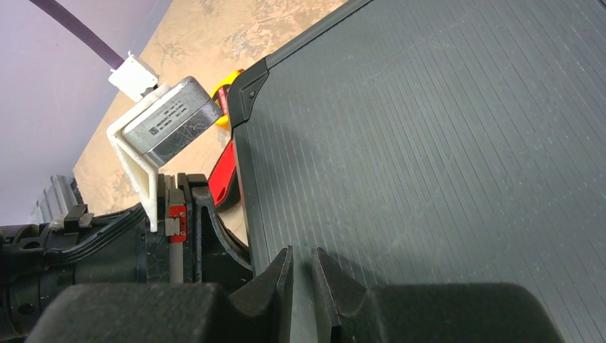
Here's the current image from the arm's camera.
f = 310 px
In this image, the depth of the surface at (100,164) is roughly 20.1 inches.
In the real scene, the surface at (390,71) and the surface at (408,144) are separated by 1.5 inches, point to point.
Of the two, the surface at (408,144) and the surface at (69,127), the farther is the surface at (69,127).
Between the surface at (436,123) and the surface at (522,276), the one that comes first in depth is the surface at (522,276).
